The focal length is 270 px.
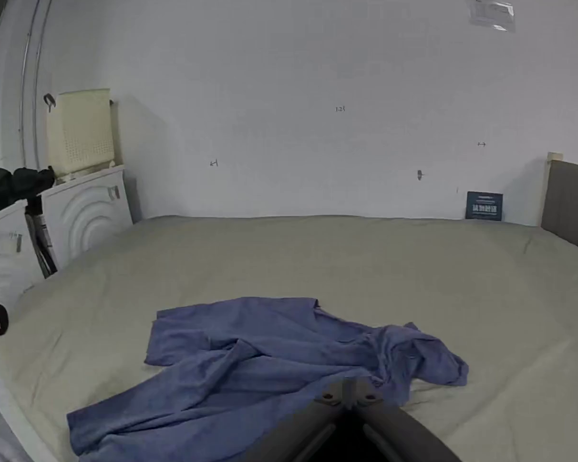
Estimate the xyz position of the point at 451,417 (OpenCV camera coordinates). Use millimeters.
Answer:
(193, 234, 239)

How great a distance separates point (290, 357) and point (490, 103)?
3.878ft

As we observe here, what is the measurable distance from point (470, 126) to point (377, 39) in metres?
0.54

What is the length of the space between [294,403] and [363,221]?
0.84 meters

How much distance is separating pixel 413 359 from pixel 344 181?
3.049 feet

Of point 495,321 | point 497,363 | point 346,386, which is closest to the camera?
point 346,386

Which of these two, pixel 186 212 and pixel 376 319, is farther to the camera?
pixel 186 212

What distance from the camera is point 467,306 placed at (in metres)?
0.43

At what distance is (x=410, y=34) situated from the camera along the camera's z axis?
2.826ft

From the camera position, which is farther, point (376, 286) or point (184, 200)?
point (184, 200)

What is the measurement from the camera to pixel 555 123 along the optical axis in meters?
0.72

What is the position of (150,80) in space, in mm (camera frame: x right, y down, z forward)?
(-835, -863, 1323)

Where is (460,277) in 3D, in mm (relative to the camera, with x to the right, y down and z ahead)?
(399, 105, 538)

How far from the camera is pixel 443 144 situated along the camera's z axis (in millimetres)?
960

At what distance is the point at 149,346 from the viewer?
449 millimetres

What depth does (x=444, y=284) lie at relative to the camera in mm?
528

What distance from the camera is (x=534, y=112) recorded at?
754 mm

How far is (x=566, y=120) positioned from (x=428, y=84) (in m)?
0.68

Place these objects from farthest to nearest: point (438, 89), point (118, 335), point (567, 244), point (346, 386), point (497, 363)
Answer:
point (438, 89) → point (567, 244) → point (118, 335) → point (497, 363) → point (346, 386)

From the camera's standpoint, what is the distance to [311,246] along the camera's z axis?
0.83m

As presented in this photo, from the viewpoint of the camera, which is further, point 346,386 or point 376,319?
point 376,319

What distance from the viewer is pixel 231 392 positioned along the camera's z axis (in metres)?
0.34

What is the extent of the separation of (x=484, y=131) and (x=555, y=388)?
1.03m
